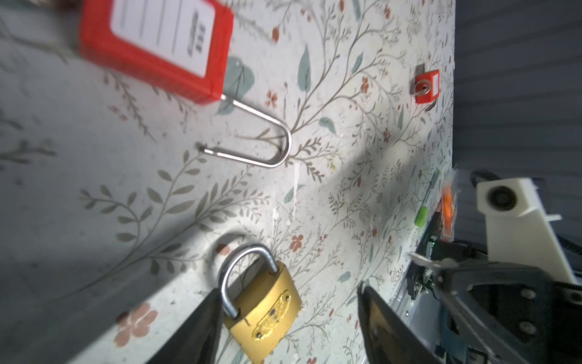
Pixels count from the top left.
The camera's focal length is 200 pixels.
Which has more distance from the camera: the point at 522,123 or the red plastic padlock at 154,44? The point at 522,123
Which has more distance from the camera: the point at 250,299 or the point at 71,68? The point at 250,299
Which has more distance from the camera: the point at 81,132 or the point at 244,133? The point at 244,133
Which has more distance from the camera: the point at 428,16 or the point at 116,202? The point at 428,16
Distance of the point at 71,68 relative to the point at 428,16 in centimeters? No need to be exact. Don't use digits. Forty-three centimetres
